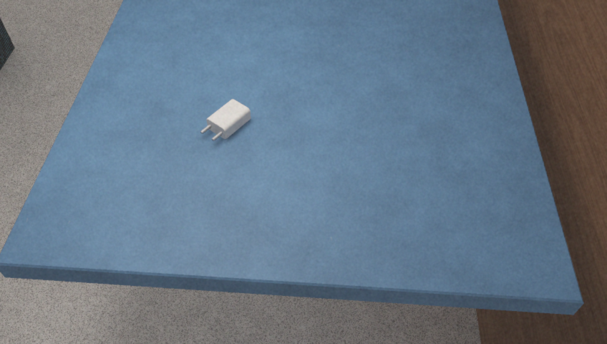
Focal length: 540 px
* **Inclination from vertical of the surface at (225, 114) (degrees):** 90°
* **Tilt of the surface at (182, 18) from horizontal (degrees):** 0°
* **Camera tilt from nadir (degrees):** 40°
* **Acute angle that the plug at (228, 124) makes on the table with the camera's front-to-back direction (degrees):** 37°
